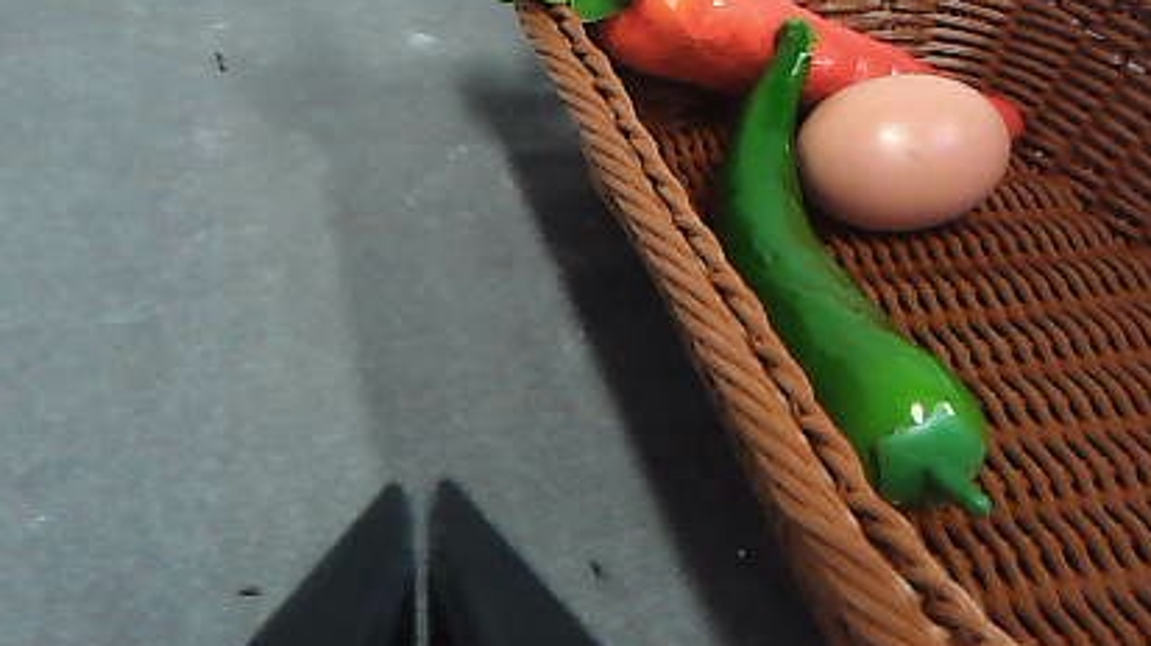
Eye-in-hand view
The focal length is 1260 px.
Would a 4 centimeters slot accommodate the tan egg seen at (x=898, y=154) widthwise?

No

Which one is more distant from the lens: the tan egg seen at (x=898, y=154) or the green pepper seen at (x=907, y=413)?

The farther one is the tan egg.

